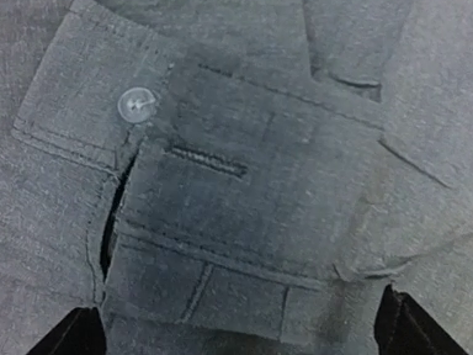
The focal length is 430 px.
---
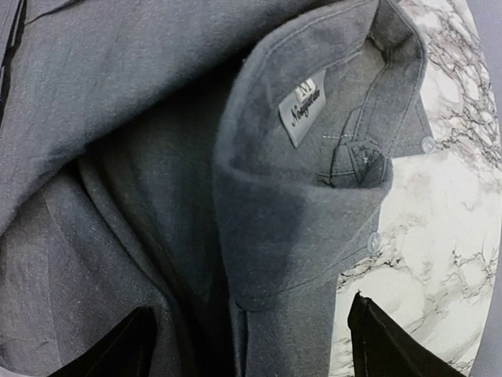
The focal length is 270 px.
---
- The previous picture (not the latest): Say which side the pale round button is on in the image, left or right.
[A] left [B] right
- [A] left
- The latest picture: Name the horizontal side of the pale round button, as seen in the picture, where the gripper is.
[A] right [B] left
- [B] left
